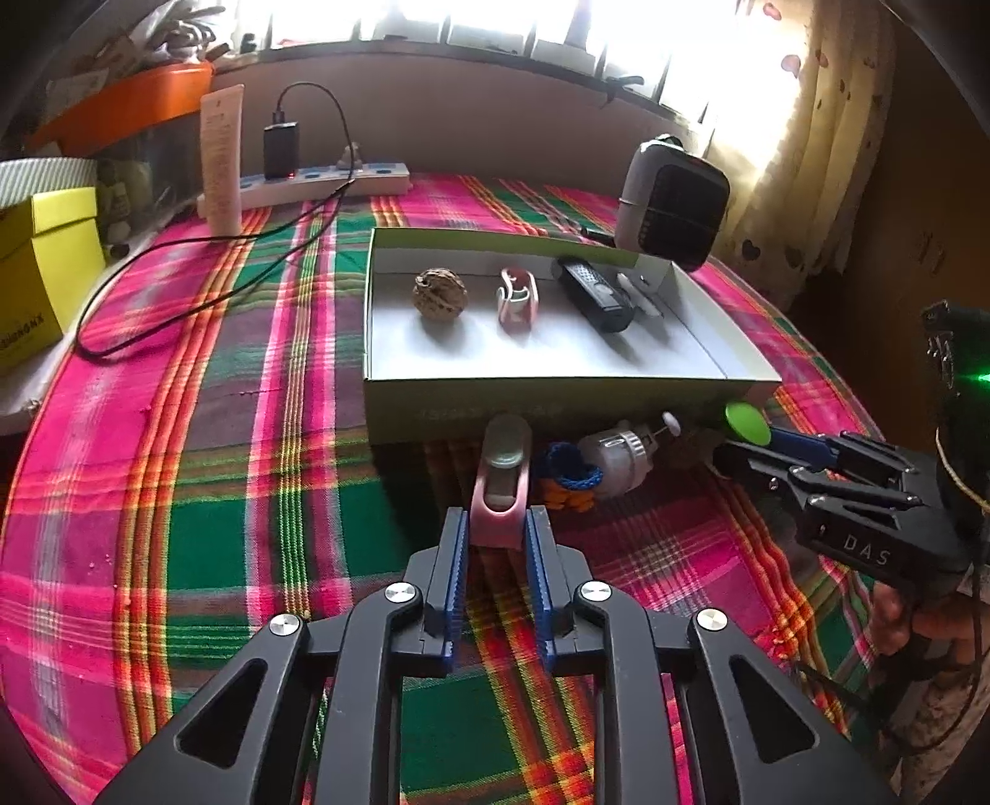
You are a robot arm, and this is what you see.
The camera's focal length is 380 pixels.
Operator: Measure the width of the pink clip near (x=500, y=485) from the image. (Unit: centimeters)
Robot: Roughly 1.7 centimeters.
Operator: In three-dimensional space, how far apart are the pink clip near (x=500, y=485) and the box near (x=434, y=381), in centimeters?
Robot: Roughly 4.2 centimeters.
